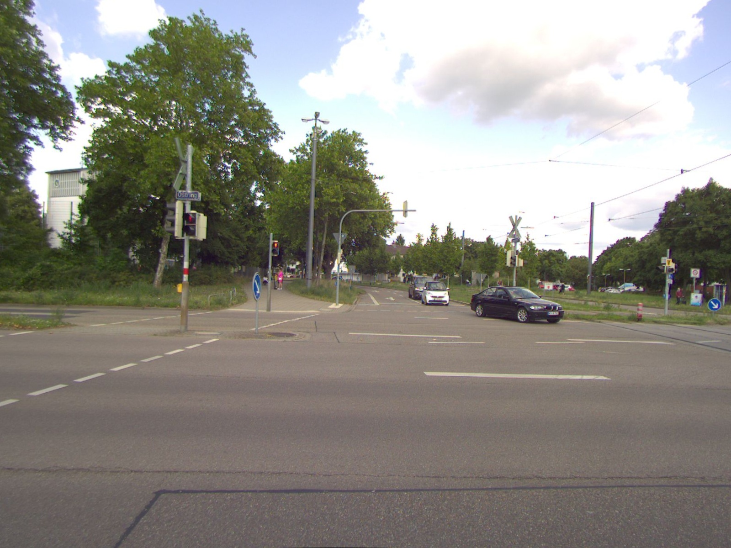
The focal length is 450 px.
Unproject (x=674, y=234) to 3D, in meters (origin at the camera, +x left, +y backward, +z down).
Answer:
(-30.98, -47.17, -3.84)

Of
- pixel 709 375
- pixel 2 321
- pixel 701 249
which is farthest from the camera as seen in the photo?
pixel 701 249

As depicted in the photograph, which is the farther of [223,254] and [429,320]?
[223,254]

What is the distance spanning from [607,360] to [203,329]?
339 inches

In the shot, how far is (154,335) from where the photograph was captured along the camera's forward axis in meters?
9.33

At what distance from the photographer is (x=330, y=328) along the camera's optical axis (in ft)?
38.3

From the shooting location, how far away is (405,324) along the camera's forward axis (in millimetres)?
13823

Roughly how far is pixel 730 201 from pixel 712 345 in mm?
42138

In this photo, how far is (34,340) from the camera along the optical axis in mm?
8100

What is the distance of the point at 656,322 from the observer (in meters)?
18.9

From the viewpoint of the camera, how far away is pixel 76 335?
8.79 metres

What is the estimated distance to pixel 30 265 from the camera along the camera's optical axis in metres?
23.3

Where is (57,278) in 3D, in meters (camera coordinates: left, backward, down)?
(16.91, -23.79, 0.23)

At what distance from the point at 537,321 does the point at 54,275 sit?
24.4 m

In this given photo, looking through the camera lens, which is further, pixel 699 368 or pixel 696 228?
pixel 696 228

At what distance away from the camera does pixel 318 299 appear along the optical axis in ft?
84.8

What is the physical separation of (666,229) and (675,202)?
17.4ft

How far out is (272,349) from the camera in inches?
332

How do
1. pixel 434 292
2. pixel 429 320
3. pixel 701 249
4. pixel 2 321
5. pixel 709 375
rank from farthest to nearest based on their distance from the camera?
pixel 701 249 > pixel 434 292 > pixel 429 320 > pixel 2 321 > pixel 709 375

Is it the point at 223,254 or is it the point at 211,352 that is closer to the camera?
the point at 211,352

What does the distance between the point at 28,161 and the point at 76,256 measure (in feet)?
26.2

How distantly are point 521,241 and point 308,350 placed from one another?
44384 millimetres

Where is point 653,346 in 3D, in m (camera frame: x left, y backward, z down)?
(-6.77, -11.03, 1.65)
